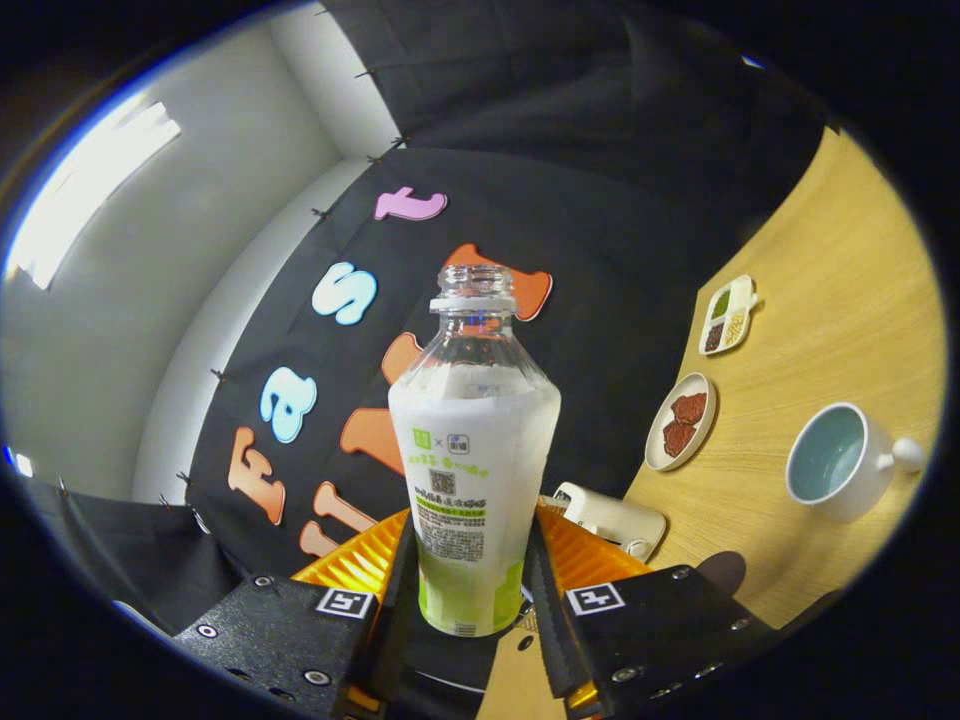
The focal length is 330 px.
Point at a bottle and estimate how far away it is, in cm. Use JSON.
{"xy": [474, 398], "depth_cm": 9.1}
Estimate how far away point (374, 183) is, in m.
1.165
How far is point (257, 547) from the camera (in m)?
0.730
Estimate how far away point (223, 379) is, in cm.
101.1
